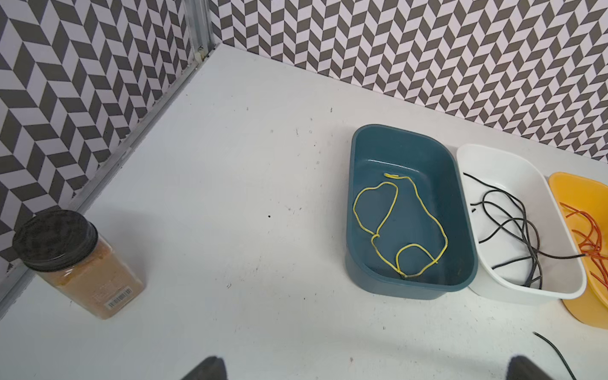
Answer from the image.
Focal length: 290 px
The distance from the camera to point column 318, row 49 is sixty-one centimetres.
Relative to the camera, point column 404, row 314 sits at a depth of thirty-four centimetres.
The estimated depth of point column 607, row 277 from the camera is thirty-eight centimetres.
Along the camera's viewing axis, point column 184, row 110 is fifty-three centimetres out.
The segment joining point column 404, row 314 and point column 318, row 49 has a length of fifty-one centimetres.
